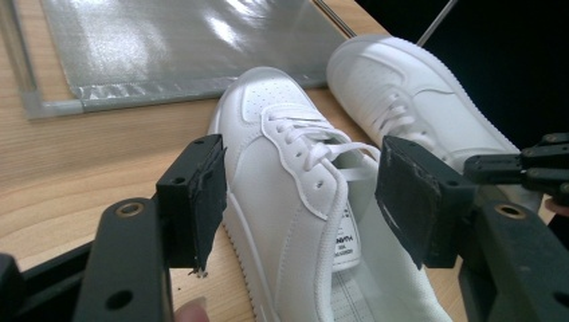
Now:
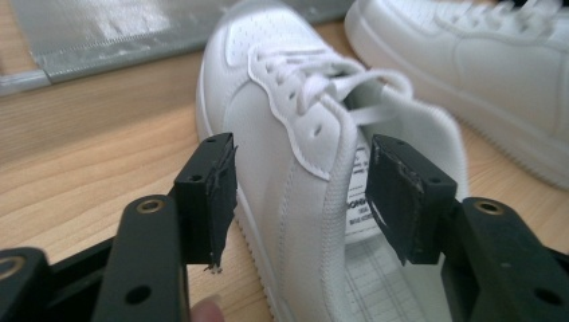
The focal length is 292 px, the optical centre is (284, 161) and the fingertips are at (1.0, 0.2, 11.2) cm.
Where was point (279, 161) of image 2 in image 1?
[287, 203]
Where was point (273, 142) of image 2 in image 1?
[281, 187]
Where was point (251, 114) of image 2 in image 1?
[262, 162]
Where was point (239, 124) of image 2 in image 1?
[251, 169]
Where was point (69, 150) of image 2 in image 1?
[94, 172]
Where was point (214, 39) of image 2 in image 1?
[230, 97]
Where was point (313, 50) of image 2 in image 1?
[312, 119]
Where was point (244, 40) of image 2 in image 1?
[258, 102]
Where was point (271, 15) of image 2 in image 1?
[278, 84]
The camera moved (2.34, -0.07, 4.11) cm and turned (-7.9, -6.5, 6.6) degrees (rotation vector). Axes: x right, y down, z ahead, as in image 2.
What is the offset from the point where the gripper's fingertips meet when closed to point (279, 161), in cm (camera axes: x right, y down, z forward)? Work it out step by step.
Same point in image 1: (287, 203)
Lens distortion: small
With the camera's turn undone = (287, 203) rotated by (7.9, 6.5, -6.6) degrees = (323, 160)
Shift in x = 323 − 279 = 44 px
Pixels from centre = 323 − 284 = 39 px
Depth = (focal length × move right − pixels from centre × move ahead) ÷ shift = (292 × 2.34 − 39 × 4.11) ÷ 44 = (683.28 − 160.29) ÷ 44 = 522.99 ÷ 44 = 11.9 cm
Right of the camera = (x − centre x) × depth ÷ focal length = (279 − 284) × 11.9 ÷ 292 = -0.2 cm
Down from the camera = (y − centre y) × depth ÷ focal length = (161 − 161) × 11.9 ÷ 292 = 0.0 cm
Offset = (right, down, depth) − fingertips = (-0.2, 0.0, 11.9) − (1.0, 0.2, 11.2) = (-1.2, -0.2, 0.7) cm
Between the fingers? maybe
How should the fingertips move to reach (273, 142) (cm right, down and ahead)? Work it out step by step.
Same point in image 1: (281, 187)
Lens distortion: small
With the camera's turn undone = (281, 187) rotated by (7.9, 6.5, -6.6) degrees = (315, 145)
Shift in x = 315 − 273 = 42 px
Pixels from centre = 315 − 284 = 31 px
Depth = (focal length × move right − pixels from centre × move ahead) ÷ shift = (292 × 2.34 − 31 × 4.11) ÷ 42 = (683.28 − 127.41) ÷ 42 = 555.87 ÷ 42 = 13.2 cm
Right of the camera = (x − centre x) × depth ÷ focal length = (273 − 284) × 13.2 ÷ 292 = -0.5 cm
Down from the camera = (y − centre y) × depth ÷ focal length = (142 − 161) × 13.2 ÷ 292 = -0.9 cm
Offset = (right, down, depth) − fingertips = (-0.5, -0.9, 13.2) − (1.0, 0.2, 11.2) = (-1.5, -1.1, 2.0) cm
Between the fingers? no
